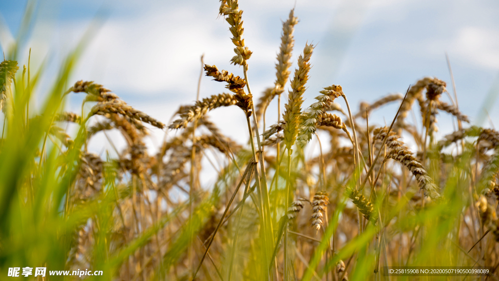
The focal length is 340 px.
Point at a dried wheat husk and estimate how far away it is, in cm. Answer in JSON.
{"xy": [296, 97], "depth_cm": 23.5}
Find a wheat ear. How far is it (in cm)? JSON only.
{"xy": [279, 65], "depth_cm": 33.6}
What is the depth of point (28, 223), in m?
0.208
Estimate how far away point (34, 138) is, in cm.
19.0
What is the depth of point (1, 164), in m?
0.186
